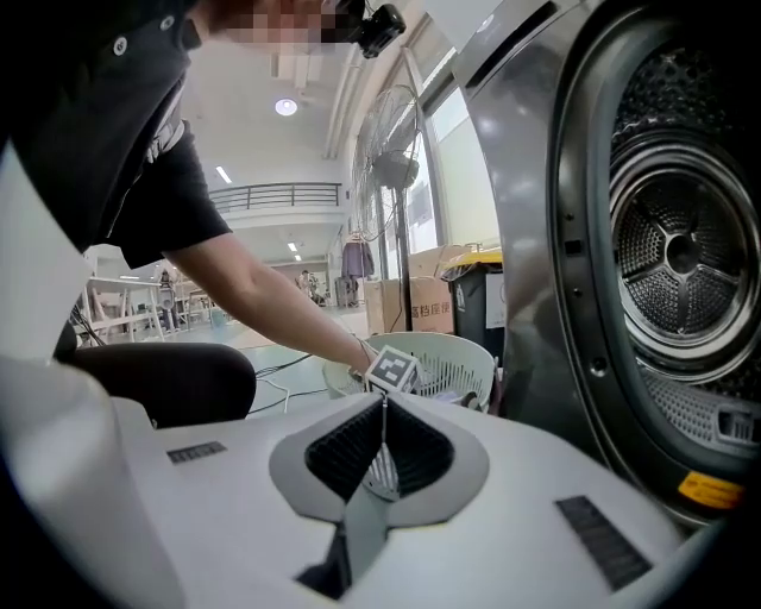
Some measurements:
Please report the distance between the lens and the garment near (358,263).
Somewhere near 11.0 feet.
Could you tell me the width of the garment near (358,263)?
roughly 1.9 feet
